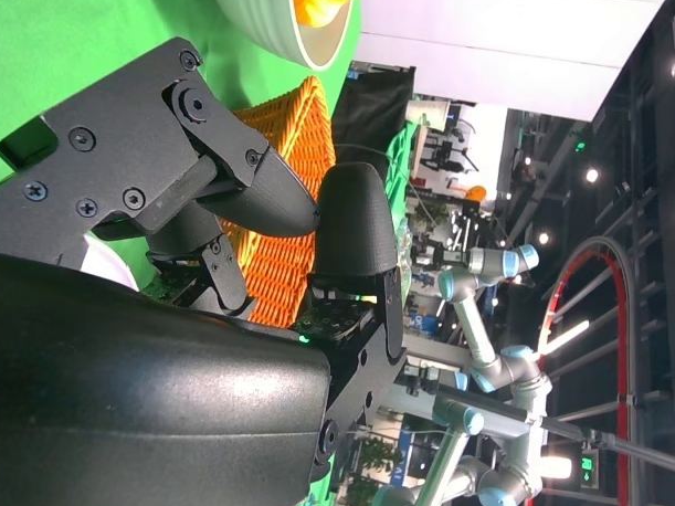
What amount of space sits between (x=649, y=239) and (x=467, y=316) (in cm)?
326.3

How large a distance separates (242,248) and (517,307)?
6.057m

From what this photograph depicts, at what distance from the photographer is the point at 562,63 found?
2258 mm

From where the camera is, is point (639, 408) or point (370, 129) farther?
point (639, 408)

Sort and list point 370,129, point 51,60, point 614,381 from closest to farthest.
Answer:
point 51,60 < point 370,129 < point 614,381

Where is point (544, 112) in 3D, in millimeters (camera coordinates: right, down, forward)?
(1264, -862, 2577)

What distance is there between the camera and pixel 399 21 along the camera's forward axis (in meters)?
2.248

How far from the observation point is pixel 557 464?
14.861 feet

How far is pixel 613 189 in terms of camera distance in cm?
465.2

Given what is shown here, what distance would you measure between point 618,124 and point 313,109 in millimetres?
5299

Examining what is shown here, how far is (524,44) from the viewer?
2.206 meters

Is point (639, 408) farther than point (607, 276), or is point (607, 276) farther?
point (607, 276)

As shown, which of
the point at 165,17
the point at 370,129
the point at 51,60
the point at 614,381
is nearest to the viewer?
the point at 51,60

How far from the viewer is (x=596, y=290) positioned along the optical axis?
15.365 ft

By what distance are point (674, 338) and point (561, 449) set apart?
1.959 m

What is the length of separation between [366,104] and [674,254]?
3.504 m

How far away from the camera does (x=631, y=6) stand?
6.319 ft

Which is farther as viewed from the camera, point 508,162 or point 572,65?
point 508,162

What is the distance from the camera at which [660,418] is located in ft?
11.378

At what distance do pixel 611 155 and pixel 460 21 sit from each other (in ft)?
11.532

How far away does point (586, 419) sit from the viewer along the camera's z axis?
14.813ft

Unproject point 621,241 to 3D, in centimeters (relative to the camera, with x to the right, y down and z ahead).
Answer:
(289.0, -11.8, 427.2)

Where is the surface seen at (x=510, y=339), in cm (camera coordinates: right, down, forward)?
(232.9, 116.6, 570.2)
